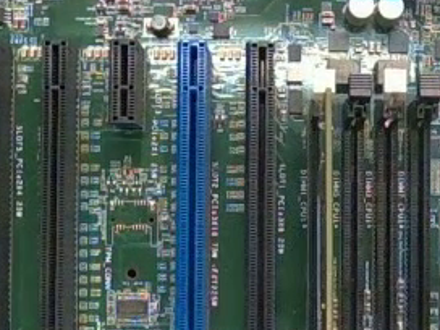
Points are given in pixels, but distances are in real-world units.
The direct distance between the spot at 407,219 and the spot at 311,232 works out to 30 millimetres.
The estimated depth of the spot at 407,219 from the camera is 191 millimetres.
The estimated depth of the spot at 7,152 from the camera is 204 millimetres.
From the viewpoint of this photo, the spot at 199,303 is 187 millimetres away.
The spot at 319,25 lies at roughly 201 millimetres from the camera.
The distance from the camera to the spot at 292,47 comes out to 200 millimetres.
